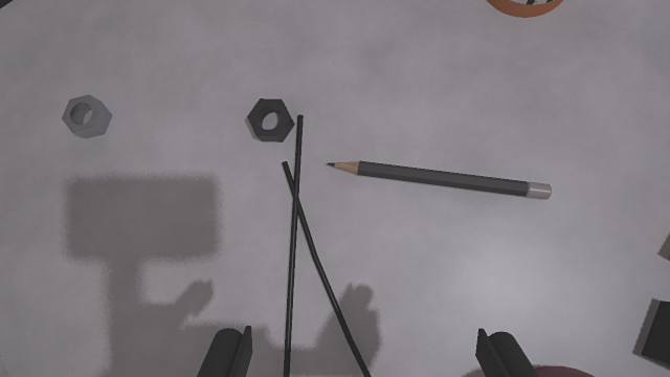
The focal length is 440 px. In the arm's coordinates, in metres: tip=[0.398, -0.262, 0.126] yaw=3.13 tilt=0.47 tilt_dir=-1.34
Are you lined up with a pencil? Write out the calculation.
Pencil: at (447, 179)
Spot straight below the gripper: (375, 304)
Error right in the picture: about 0.045 m
Error up in the picture: about 0.077 m
Picture right, in the arm's axes = (cos(yaw), sin(yaw)) = (cos(3.13), sin(3.13)) = (-1.000, 0.012)
Picture up, in the arm's axes = (-sin(yaw), cos(yaw)) = (-0.012, -1.000)
Move = error right * picture right + error up * picture up = 0.045 * (-1.000, 0.012) + 0.077 * (-0.012, -1.000) = (-0.046, -0.076) m
Target = tip + move = (0.398, -0.262) + (-0.046, -0.076) = (0.352, -0.338) m
Length of the move = sqrt((-0.046)^2 + (-0.076)^2) = 0.089 m
Lined up (within 0.02 m)? 0.089 >= 0.02, so no
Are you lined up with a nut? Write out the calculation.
Nut: at (266, 110)
Spot straight below the gripper: (375, 304)
Error right in the picture: about -0.072 m
Error up in the picture: about 0.125 m
Picture right, in the arm's axes = (cos(yaw), sin(yaw)) = (cos(3.13), sin(3.13)) = (-1.000, 0.012)
Picture up, in the arm's axes = (-sin(yaw), cos(yaw)) = (-0.012, -1.000)
Move = error right * picture right + error up * picture up = -0.072 * (-1.000, 0.012) + 0.125 * (-0.012, -1.000) = (0.070, -0.126) m
Target = tip + move = (0.398, -0.262) + (0.070, -0.126) = (0.468, -0.388) m
Length of the move = sqrt(0.070^2 + (-0.126)^2) = 0.144 m
Lined up (within 0.02 m)? 0.144 >= 0.02, so no
